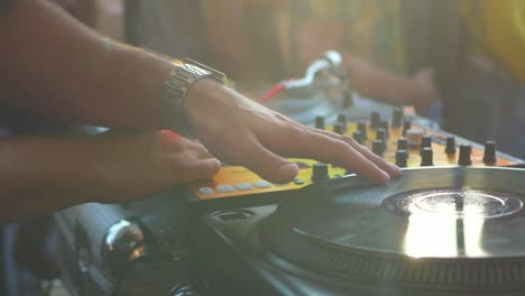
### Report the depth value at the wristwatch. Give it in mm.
1010 mm

